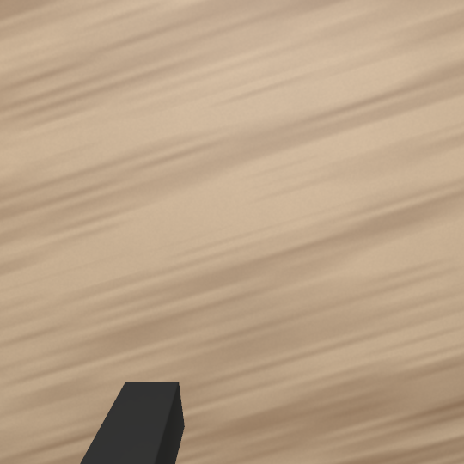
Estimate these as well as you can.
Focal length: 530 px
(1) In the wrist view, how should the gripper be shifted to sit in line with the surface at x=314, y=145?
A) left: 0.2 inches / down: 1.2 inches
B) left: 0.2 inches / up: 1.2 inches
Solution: B) left: 0.2 inches / up: 1.2 inches
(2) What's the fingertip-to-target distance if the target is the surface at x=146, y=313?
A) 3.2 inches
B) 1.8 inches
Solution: A) 3.2 inches
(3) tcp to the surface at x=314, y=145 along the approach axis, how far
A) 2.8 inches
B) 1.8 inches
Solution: A) 2.8 inches
